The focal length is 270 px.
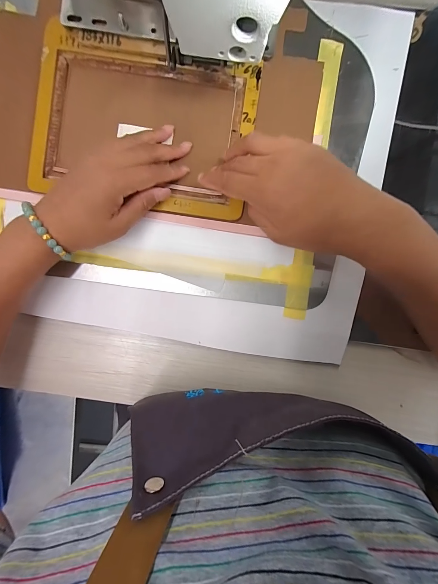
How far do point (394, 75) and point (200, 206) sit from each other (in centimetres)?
25.2

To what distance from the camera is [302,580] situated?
0.14m

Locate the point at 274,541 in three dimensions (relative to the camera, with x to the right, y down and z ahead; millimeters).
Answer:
(33, 149, 161)

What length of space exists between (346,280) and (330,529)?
21.9cm

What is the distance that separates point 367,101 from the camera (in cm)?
29.3

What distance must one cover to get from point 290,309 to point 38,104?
0.35 meters

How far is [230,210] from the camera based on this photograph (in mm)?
291

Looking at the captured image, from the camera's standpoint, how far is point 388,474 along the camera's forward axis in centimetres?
18.3

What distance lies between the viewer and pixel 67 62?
287 mm

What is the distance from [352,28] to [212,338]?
14.45 inches

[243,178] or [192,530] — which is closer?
[192,530]

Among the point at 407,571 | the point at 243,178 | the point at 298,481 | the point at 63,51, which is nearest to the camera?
the point at 407,571

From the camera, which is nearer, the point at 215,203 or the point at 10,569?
the point at 10,569

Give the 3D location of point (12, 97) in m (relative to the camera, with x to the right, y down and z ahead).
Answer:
(-0.221, -0.208, 0.289)

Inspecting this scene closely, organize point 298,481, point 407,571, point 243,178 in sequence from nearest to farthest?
point 407,571
point 298,481
point 243,178

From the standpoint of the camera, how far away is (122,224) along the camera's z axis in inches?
10.21

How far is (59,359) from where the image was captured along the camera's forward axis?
310 mm

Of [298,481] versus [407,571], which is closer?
[407,571]

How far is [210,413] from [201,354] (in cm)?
9.7

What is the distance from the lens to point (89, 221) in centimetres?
23.7

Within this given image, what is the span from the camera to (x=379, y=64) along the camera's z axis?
0.956ft

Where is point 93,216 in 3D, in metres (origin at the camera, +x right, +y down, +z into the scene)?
(-0.110, -0.066, 0.235)

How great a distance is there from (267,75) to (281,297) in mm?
237
